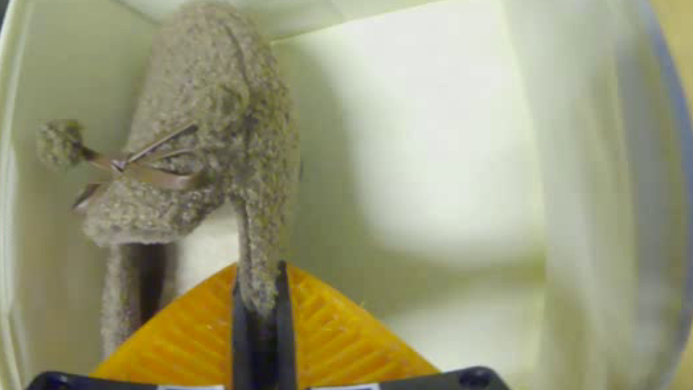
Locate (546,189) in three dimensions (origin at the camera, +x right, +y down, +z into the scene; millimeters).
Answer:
(98, 2, 198)

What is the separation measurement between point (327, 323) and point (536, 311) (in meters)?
0.145

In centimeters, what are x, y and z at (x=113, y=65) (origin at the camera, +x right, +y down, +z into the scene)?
(-11.4, -7.0, 18.1)

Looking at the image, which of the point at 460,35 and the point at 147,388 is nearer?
the point at 147,388

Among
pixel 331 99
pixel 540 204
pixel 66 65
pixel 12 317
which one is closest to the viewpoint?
pixel 12 317

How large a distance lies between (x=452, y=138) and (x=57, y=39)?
0.654 feet

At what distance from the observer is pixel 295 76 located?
24.6cm

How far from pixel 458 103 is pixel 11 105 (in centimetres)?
20.8

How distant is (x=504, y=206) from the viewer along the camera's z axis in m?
0.212

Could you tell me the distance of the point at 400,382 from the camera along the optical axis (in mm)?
80

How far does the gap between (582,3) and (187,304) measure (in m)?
0.144

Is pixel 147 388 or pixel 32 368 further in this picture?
pixel 32 368

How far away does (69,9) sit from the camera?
15.2 cm

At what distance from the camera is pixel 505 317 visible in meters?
0.213

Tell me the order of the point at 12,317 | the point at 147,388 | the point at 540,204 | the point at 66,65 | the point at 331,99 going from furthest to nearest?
the point at 331,99, the point at 540,204, the point at 66,65, the point at 12,317, the point at 147,388

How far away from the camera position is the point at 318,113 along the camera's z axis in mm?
239

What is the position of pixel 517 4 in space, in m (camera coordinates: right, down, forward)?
(0.082, -0.092, 0.168)

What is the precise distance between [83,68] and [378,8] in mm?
162

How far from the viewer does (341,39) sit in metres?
0.236

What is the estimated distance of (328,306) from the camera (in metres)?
0.123

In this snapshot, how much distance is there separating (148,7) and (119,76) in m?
0.051

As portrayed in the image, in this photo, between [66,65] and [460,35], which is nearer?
[66,65]

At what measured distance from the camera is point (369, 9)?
222 mm
